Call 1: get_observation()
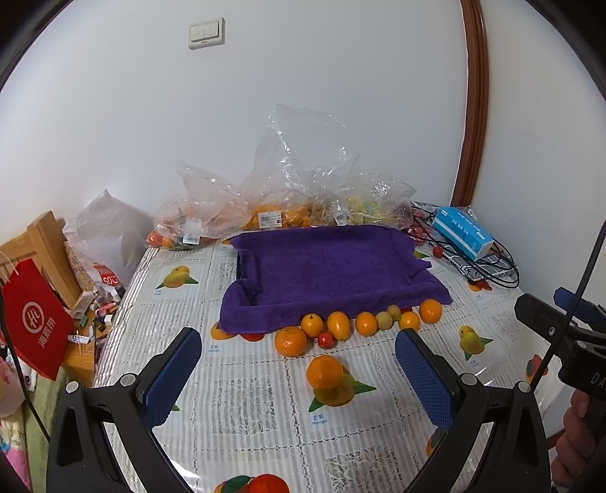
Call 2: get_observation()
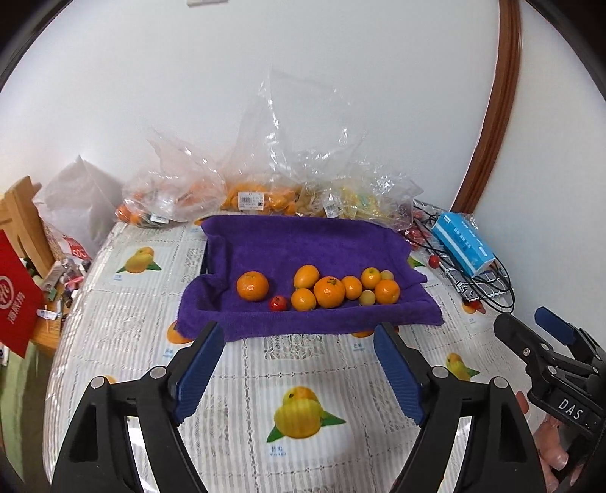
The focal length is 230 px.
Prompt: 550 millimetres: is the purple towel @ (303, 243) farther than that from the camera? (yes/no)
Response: No

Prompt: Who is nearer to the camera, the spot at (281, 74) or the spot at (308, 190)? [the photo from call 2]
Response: The spot at (281, 74)

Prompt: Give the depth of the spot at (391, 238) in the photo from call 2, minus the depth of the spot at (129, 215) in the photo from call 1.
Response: -84 millimetres

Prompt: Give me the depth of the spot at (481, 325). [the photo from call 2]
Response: Approximately 328 millimetres

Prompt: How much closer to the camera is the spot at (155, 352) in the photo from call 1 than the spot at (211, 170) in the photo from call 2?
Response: 43 millimetres

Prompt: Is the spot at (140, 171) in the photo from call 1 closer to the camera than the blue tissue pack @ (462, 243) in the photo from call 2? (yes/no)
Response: No

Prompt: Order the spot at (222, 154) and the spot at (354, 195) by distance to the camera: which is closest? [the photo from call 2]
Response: The spot at (354, 195)

